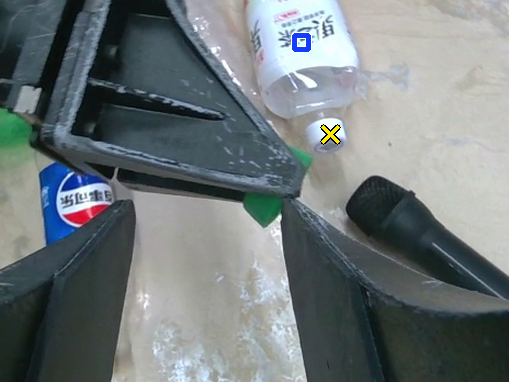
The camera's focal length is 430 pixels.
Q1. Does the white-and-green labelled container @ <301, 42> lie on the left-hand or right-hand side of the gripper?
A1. Right

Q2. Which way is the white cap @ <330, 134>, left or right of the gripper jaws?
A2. Right

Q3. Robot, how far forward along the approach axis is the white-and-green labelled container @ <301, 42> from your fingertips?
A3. 21.8 cm

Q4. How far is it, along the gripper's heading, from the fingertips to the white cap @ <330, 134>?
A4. 14.5 cm

